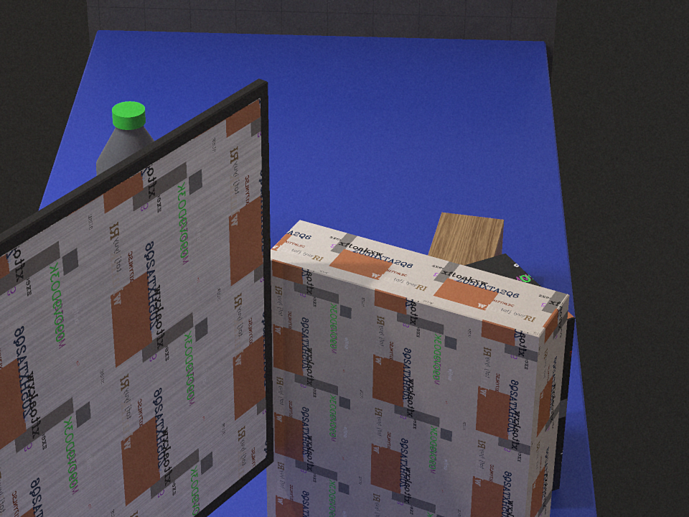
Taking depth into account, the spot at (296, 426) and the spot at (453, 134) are 0.71 metres apart.
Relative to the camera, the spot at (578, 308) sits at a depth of 3.41 metres.
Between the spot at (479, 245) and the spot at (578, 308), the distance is 1.69 metres.
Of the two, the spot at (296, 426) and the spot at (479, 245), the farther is the spot at (479, 245).
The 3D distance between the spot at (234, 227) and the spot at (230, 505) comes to 0.35 metres.
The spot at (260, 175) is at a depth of 1.30 metres.
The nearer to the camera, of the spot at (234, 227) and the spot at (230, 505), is the spot at (234, 227).
